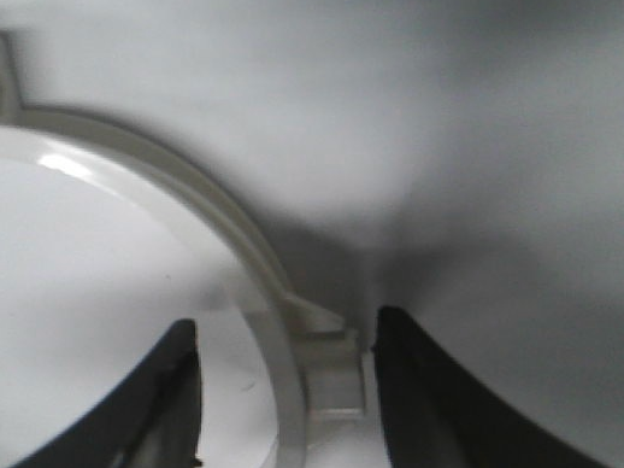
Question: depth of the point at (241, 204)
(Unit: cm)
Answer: 11.9 cm

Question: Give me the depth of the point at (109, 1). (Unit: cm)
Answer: 10.6 cm

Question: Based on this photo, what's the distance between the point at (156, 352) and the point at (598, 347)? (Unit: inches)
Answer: 3.4 in

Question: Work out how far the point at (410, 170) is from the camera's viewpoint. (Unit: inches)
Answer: 4.6 in

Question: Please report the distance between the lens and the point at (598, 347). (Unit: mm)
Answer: 124 mm

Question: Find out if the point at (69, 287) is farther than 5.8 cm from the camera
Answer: yes

